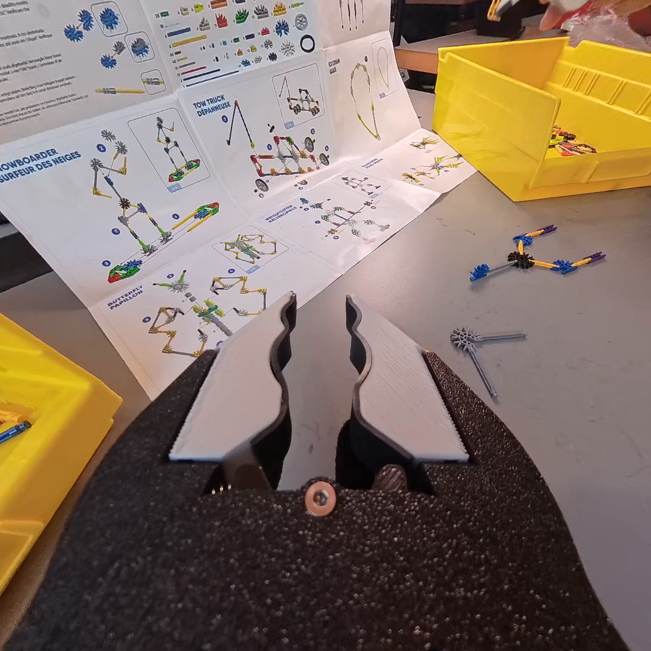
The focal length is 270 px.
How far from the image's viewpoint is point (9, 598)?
132 millimetres

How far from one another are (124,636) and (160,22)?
390 mm

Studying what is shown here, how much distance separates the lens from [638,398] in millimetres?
181

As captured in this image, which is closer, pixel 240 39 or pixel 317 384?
pixel 317 384

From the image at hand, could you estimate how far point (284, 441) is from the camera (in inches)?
2.96

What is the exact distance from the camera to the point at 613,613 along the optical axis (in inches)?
4.80

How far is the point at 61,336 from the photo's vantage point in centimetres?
23.1

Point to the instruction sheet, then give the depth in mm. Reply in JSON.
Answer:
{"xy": [211, 176], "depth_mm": 317}

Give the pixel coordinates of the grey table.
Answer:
[528,440]

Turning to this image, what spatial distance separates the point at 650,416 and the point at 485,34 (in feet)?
3.287

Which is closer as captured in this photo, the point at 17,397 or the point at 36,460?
the point at 36,460

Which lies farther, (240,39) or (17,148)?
(240,39)

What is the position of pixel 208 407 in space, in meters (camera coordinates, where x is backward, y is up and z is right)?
(-0.075, -0.022, -0.032)

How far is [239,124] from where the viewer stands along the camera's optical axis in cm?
32.0

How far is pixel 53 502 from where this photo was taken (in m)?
0.138

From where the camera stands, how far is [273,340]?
3.96 inches

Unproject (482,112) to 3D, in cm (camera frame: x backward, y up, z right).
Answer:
(-34.8, 27.1, 20.0)

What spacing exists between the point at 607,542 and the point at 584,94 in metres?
0.587

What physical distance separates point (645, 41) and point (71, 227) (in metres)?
0.808
